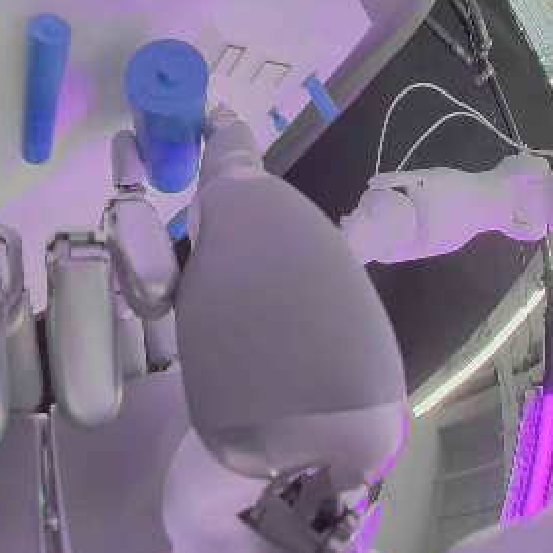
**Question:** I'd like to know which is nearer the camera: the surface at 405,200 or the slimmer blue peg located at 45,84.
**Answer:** slimmer blue peg located at 45,84

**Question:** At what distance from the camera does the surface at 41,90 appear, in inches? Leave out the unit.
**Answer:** 2.1

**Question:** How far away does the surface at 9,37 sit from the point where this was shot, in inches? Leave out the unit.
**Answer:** 1.6

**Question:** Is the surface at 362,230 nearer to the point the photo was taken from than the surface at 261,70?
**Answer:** No

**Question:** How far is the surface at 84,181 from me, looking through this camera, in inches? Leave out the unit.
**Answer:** 5.1

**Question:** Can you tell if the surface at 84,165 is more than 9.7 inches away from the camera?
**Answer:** No

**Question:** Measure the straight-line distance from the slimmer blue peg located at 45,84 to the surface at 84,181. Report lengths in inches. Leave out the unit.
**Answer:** 3.5

